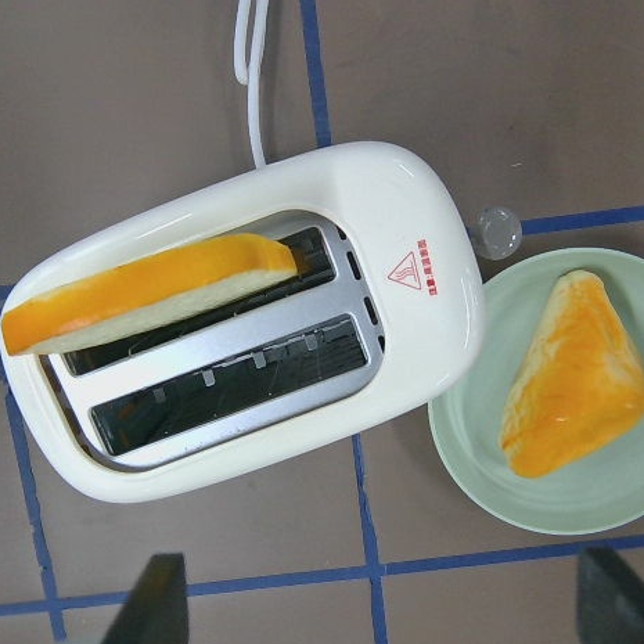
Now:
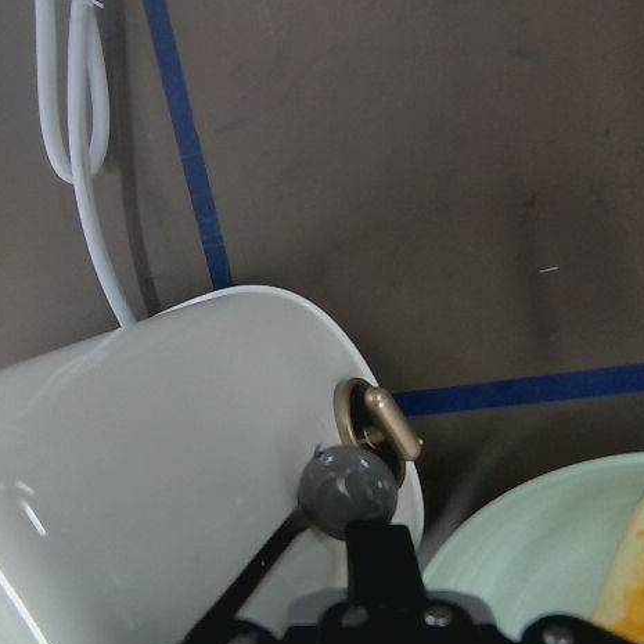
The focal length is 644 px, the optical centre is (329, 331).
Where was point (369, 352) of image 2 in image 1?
hidden
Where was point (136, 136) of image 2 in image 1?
[279, 61]
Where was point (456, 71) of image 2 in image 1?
[480, 55]
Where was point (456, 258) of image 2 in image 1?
[470, 155]
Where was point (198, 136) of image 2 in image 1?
[323, 67]
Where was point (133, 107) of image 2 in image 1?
[280, 43]
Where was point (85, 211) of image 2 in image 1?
[252, 100]
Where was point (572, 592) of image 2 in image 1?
[515, 342]
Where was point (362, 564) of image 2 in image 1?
on the gripper
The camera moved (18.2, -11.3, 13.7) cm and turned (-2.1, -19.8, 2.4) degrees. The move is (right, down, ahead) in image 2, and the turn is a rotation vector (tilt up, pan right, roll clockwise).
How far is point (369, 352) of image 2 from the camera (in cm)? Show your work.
Same point in image 1: hidden, so can't triangulate
Depth ~ 25.0 cm
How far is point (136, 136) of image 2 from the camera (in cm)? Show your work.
Same point in image 1: (279, 61)
Lens distortion: small
Corrected for the turn = (279, 61) rotated by (2.1, 19.8, -2.4) degrees = (494, 21)
Parallax in x = 494 - 136 = 358 px
Pixels from centre = 494 - 329 = 165 px
Depth = (focal length * move right - pixels from centre * move ahead) / parallax = (644 * 18.2 - 165 * 13.7) / 358 = (11720.8 - 2260.5) / 358 = 9460.3 / 358 = 26.4 cm
